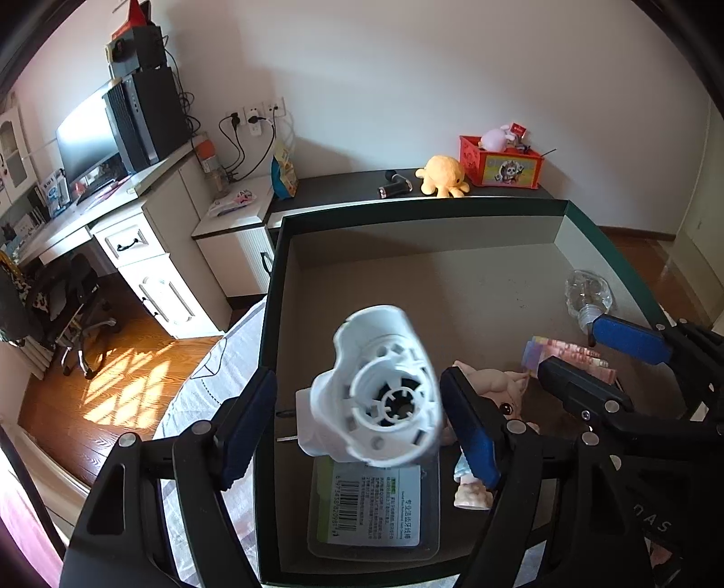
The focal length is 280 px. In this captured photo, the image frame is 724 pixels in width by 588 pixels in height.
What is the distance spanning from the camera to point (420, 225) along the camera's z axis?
219mm

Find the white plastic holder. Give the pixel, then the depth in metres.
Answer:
[385, 385], 0.093 metres

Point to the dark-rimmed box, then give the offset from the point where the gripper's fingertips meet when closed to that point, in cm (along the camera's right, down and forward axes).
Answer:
(409,212), offset (4.3, -10.2, 8.0)

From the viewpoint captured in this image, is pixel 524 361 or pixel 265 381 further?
pixel 524 361

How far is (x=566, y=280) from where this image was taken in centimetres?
19.3

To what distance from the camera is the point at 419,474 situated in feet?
0.333

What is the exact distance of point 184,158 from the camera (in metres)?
0.798

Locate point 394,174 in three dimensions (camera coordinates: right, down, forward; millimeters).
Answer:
(148, -475, 996)

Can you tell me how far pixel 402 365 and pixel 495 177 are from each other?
1101mm

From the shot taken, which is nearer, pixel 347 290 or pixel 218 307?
pixel 347 290

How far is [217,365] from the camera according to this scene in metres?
0.184

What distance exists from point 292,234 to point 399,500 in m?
0.190

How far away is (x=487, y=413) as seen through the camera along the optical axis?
0.257 feet

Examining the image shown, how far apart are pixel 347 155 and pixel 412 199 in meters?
0.997

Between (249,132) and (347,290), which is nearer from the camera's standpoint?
(347,290)

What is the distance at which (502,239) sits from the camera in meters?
0.231

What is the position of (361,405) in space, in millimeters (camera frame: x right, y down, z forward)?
(2, 35, 87)

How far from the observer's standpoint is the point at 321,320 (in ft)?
0.645

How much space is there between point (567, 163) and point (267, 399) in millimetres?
1657
